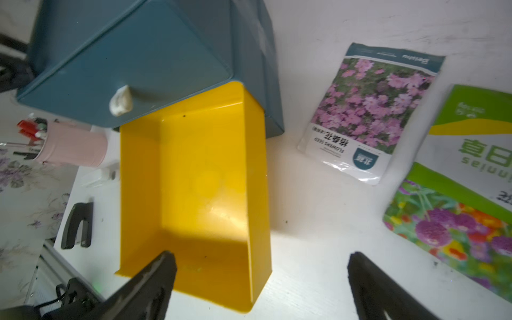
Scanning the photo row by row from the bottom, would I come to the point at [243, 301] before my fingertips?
Yes.
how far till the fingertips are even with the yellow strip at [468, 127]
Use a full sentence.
Only counting the approach direction, the yellow strip at [468, 127] is forward of the fingertip plane by 0.127 metres.
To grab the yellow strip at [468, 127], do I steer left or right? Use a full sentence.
To reach the yellow strip at [468, 127], the hand has to go right.
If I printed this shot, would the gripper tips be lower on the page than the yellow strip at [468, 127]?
Yes.
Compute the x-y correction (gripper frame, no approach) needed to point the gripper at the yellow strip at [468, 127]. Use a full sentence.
In the end effector's frame, pointing the fingers straight at the yellow strip at [468, 127] calls for a shift of 0.228 metres to the right and 0.030 metres up.
